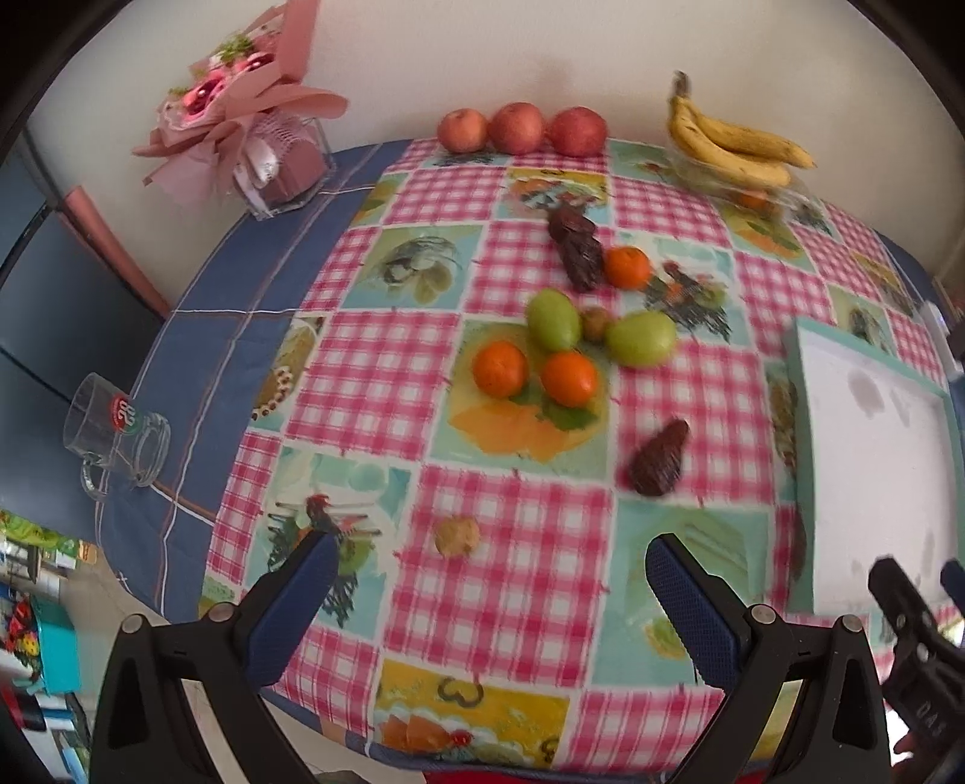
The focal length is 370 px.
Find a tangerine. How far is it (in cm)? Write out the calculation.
Position in the image: (500, 368)
Edge pixels: (474, 381), (526, 358)
Size in the image = √((526 - 474)² + (381 - 358)²) = 57 px
Physical size ≈ 3.6 cm
Distance from the camera = focal length × physical size / size in the image = 370 × 3.6 / 57 = 23.4 cm
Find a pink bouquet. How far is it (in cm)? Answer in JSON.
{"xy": [272, 145], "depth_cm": 28.6}
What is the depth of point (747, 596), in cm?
17.6
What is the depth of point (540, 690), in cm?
17.1
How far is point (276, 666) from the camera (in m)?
0.061
